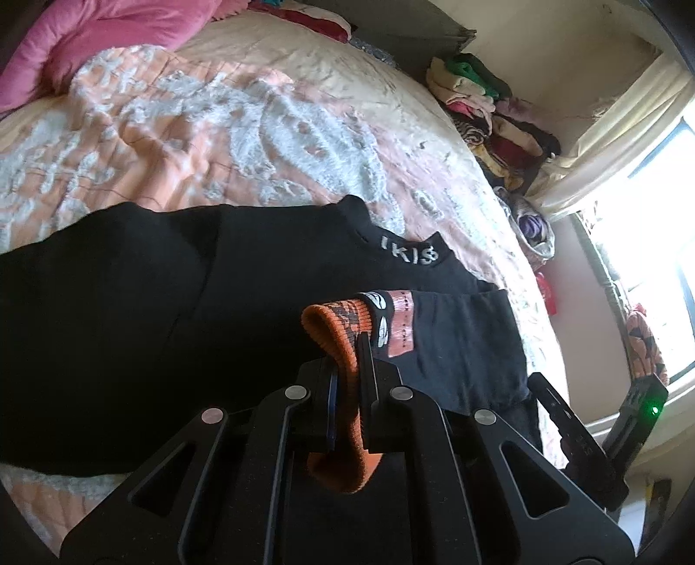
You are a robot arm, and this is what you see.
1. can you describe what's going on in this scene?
a black gripper is working over a dark garment spread out on a bed with a patterned peach and white cover. there's a pile of folded clothes near the far corner and a pink pillow or cushion at the upper left. bright light comes in through a curtained window on the right.
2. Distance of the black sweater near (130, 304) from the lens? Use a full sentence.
The camera's distance to the black sweater near (130, 304) comes out to 10.5 centimeters.
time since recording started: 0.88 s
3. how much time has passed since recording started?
0.88 s
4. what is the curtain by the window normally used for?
it's used to block light and give privacy.
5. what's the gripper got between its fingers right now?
an orange and black cuff of the dark garment
